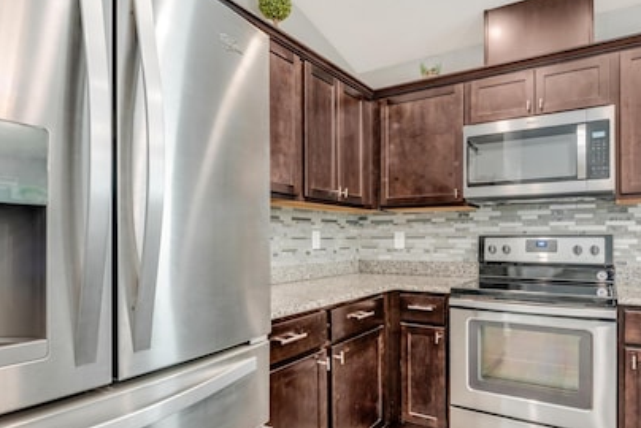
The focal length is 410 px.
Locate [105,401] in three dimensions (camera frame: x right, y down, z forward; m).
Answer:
(-0.43, 0.39, 0.89)

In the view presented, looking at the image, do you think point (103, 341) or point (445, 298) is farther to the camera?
point (445, 298)

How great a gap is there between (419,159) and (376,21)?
1031mm

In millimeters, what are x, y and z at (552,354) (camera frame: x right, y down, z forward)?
(1158, 699, 1865)

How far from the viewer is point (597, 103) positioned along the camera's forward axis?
2079mm

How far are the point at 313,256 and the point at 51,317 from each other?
2.03 meters

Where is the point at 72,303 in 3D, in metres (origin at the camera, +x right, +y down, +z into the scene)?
(-0.47, 0.18, 0.86)

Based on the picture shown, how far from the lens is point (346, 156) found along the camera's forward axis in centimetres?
260

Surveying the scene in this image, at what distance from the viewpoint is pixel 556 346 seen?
186 centimetres

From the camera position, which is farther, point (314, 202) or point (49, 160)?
point (314, 202)

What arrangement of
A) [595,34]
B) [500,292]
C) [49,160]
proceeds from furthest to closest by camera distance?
[595,34]
[500,292]
[49,160]

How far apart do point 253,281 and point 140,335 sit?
1.29 ft

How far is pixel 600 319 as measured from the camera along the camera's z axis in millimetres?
1736

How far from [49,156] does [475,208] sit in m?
2.40

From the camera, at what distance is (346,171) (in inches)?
102

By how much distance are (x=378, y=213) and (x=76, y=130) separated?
2382 mm

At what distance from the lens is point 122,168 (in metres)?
0.95

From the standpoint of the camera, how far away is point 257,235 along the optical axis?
1.33 meters

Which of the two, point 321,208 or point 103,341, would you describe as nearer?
point 103,341

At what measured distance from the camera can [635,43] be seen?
201 centimetres

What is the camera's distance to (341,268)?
3030 mm

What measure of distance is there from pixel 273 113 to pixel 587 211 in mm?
1908

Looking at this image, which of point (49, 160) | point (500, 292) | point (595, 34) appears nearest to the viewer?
point (49, 160)
